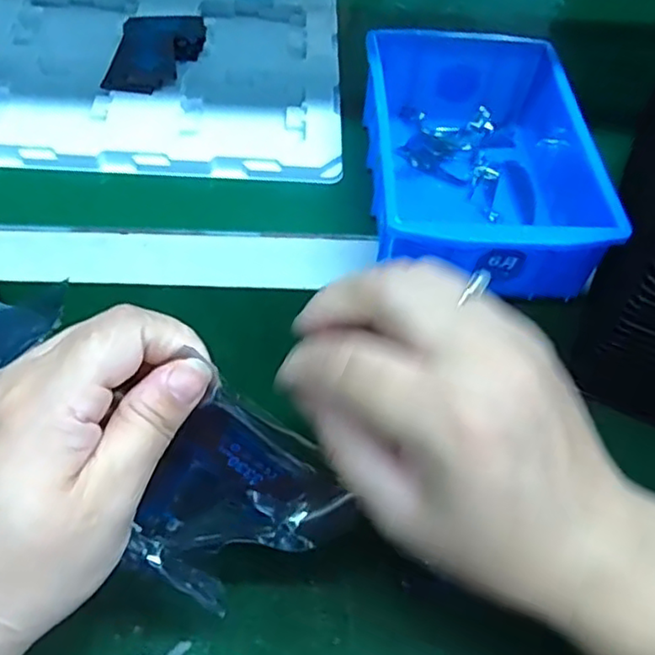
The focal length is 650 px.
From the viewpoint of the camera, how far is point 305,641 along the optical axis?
0.279 meters

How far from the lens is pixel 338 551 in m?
0.302

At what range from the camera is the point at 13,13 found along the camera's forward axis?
1.718 feet

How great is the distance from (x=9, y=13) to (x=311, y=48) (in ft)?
0.805

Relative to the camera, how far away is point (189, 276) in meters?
0.392

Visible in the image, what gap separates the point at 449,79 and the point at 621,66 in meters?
0.262

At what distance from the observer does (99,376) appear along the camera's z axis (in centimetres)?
19.2

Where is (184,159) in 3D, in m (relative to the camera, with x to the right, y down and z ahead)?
(-0.098, -0.115, 0.445)

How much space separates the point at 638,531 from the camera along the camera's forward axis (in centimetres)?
19.6

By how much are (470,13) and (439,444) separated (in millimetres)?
639

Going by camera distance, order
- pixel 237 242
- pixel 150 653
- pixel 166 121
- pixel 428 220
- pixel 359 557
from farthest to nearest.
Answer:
1. pixel 166 121
2. pixel 237 242
3. pixel 428 220
4. pixel 359 557
5. pixel 150 653

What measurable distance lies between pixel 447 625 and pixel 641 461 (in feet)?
0.811

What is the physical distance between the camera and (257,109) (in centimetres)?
48.9

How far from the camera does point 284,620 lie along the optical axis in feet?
0.930

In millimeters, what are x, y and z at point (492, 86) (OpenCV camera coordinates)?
(121, -177, 476)

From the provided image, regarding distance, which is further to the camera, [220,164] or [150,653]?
[220,164]

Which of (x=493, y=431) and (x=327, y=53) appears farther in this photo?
(x=327, y=53)

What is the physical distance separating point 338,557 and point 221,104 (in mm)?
344

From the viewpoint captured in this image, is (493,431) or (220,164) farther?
(220,164)

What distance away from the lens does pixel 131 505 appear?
0.644 feet

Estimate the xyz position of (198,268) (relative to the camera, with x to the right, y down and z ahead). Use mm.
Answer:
(-79, -36, 396)

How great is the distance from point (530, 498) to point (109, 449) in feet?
0.404

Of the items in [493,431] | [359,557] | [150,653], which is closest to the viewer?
[493,431]
